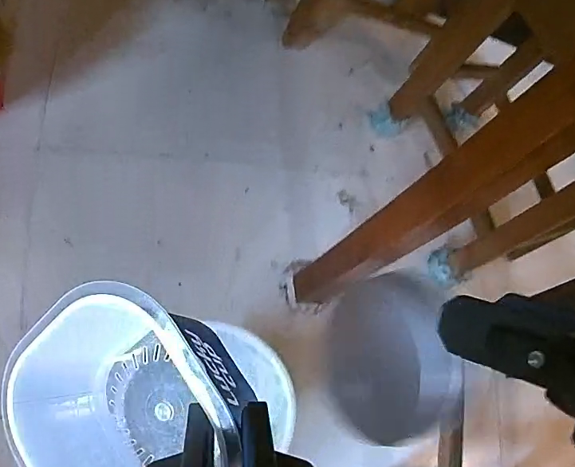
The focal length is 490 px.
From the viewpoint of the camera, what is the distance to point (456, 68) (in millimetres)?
740

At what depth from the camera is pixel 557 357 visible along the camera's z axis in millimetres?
105

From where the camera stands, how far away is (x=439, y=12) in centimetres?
101.7

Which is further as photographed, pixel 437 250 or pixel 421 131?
pixel 421 131

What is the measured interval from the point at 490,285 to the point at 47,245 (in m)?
0.766

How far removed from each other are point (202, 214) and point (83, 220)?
0.569 ft

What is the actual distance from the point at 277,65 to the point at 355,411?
621mm

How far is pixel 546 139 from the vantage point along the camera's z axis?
0.991ft

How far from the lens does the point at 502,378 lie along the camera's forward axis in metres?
0.814

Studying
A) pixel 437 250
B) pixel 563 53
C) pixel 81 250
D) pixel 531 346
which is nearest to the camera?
pixel 531 346

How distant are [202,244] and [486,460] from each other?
1.992 feet

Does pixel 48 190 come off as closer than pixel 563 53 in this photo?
No

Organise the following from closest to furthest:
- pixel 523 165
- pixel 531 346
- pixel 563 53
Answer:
pixel 531 346
pixel 523 165
pixel 563 53

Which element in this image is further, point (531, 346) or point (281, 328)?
point (281, 328)

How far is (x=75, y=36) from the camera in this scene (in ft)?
2.497

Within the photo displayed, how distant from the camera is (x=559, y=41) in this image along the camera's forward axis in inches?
20.09

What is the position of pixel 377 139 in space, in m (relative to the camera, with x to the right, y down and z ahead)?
(0.171, -0.178, 0.903)

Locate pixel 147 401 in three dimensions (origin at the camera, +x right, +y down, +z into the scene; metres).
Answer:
(-0.039, 0.047, 0.128)

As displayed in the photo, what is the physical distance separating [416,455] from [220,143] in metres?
0.585

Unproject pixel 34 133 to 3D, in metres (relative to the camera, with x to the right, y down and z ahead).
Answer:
(-0.378, -0.163, 0.666)

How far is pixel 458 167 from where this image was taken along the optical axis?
0.390 metres

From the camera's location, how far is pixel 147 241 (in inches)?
26.33

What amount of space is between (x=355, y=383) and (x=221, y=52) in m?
0.614
